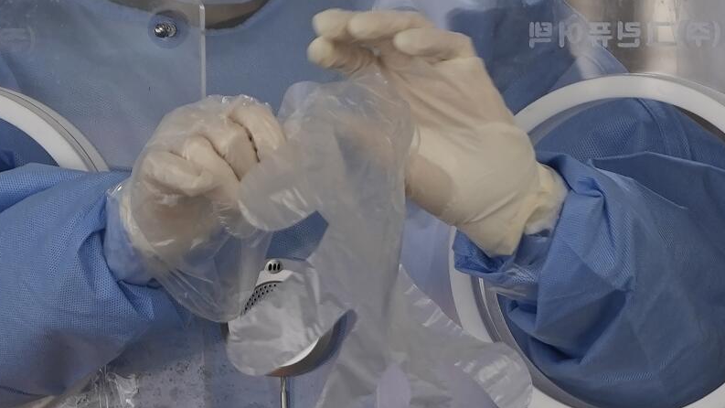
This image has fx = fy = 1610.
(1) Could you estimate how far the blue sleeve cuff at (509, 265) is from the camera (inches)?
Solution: About 38.8 inches from the camera.
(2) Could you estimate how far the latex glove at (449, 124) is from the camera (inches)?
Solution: About 37.5 inches from the camera.
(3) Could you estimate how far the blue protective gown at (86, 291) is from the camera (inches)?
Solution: About 38.6 inches from the camera.
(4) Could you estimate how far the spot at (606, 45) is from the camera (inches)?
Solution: About 43.0 inches from the camera.
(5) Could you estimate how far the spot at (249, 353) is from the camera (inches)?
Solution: About 35.6 inches from the camera.
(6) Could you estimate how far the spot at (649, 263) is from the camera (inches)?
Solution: About 38.4 inches from the camera.
